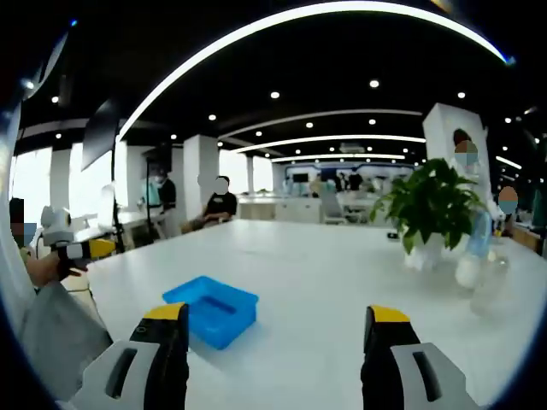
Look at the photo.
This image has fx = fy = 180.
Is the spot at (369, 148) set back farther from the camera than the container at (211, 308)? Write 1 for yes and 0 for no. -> 1
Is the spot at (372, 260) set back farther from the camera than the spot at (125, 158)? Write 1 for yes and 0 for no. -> 0
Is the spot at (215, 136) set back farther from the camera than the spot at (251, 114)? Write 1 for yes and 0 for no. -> 1
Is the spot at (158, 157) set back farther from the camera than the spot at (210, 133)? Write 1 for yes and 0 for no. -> 0
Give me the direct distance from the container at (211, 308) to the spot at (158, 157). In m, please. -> Looks like 1.85 meters.
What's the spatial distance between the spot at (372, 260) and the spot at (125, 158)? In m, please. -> About 4.62 meters, straight-line.
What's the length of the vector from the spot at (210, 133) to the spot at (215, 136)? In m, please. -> Estimated: 0.18 meters.
